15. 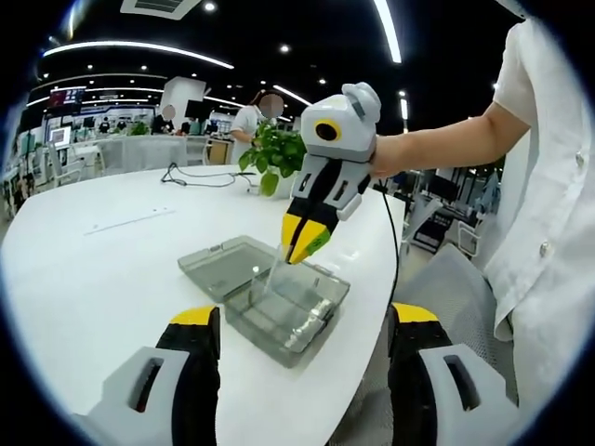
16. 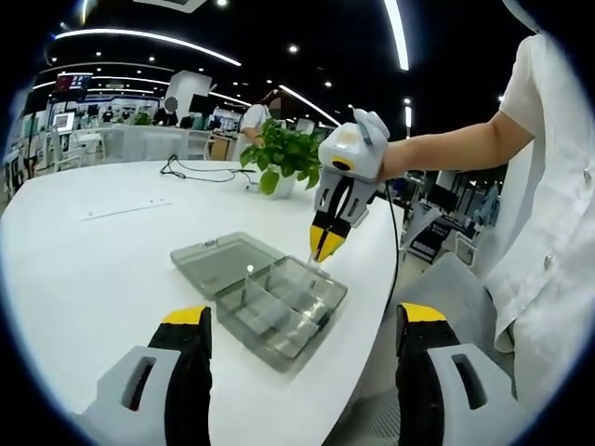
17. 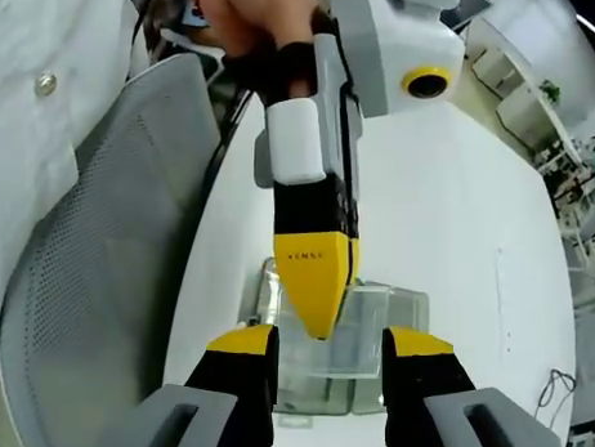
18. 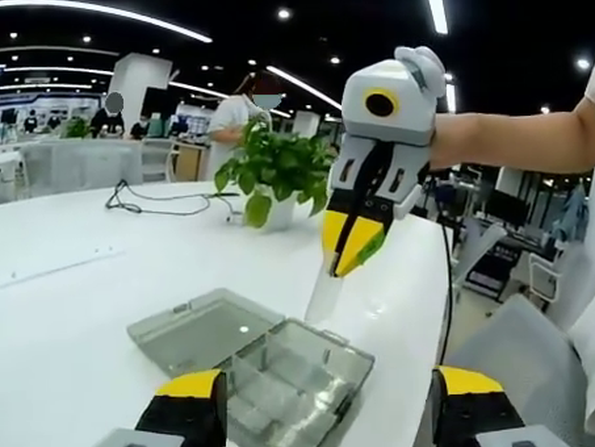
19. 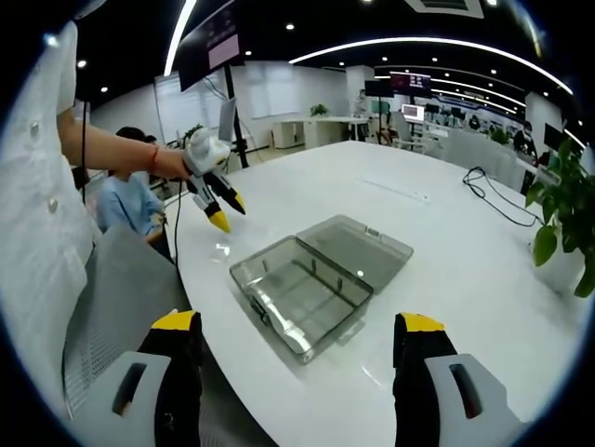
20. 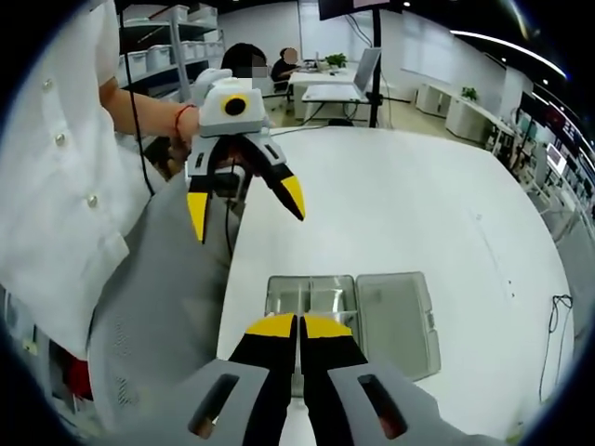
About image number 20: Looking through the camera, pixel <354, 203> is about 40.3 cm away.
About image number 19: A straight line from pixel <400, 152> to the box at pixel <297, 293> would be 100.4 cm long.
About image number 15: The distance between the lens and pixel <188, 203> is 54.0 cm.
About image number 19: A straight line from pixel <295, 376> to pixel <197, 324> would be 12.5 cm long.
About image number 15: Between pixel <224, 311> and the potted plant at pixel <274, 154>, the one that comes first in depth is pixel <224, 311>.
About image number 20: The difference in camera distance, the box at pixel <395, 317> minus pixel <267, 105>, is -318.3 cm.
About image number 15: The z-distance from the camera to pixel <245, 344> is 20.2 cm.
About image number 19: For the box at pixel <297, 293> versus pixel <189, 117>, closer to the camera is the box at pixel <297, 293>.
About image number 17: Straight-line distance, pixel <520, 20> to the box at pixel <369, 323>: 555.3 cm.
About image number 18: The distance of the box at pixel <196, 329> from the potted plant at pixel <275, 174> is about 48.5 cm.
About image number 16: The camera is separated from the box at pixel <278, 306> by 25.3 cm.
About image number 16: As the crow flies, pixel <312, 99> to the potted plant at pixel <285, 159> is 501.3 cm.
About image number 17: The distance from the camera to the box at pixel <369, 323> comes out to 29.9 cm.
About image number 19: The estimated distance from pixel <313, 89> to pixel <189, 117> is 368.8 cm.
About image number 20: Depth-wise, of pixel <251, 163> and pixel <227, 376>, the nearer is pixel <227, 376>.
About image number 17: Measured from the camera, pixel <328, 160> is 9.8 cm away.
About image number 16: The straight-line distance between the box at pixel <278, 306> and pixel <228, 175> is 81.2 cm.
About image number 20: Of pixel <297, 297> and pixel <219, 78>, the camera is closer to pixel <219, 78>.
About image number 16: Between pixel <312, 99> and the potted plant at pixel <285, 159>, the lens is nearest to the potted plant at pixel <285, 159>.
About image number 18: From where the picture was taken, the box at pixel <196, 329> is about 29.5 cm away.
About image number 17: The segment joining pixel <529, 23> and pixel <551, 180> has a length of 296.2 cm.
